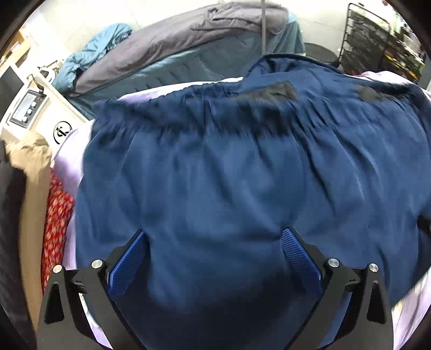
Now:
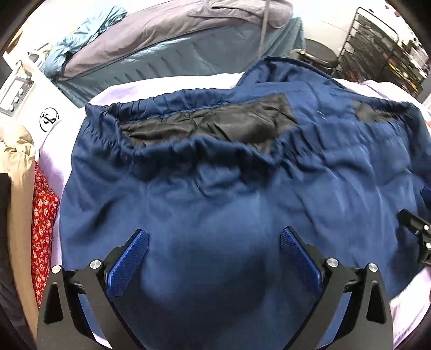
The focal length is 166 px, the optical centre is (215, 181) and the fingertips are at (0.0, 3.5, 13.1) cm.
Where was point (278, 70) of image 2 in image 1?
[279, 66]
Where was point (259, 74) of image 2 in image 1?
[261, 70]
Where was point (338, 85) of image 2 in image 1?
[339, 73]
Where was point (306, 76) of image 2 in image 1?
[307, 69]
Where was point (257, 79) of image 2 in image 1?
[260, 74]
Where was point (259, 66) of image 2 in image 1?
[259, 63]
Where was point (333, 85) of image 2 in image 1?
[334, 72]
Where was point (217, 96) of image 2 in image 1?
[225, 88]
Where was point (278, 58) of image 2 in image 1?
[277, 55]
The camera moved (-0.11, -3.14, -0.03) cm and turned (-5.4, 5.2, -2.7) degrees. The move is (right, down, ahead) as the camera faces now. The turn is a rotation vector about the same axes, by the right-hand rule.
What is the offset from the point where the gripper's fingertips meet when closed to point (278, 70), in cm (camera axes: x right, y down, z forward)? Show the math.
Same point in image 1: (279, 66)
Lens distortion: too large to triangulate
Depth ≈ 18.8 cm
Right of the camera ≈ 9.1 cm
Down from the camera ≈ -16.1 cm
From the fingertips = (right, down, depth) - fingertips = (9.1, -16.1, 18.8) - (0.0, 3.5, 13.1) = (9.1, -19.6, 5.7) cm
Is that point where the fingertips would close? no
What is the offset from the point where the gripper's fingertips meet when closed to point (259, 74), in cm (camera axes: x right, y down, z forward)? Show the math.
Same point in image 1: (261, 70)
Lens distortion: too large to triangulate
Depth ≈ 19.0 cm
Right of the camera ≈ 6.0 cm
Down from the camera ≈ -15.0 cm
From the fingertips = (right, down, depth) - fingertips = (6.0, -15.0, 19.0) - (0.0, 3.5, 13.1) = (6.0, -18.5, 5.9) cm
Is that point where the fingertips would close? no
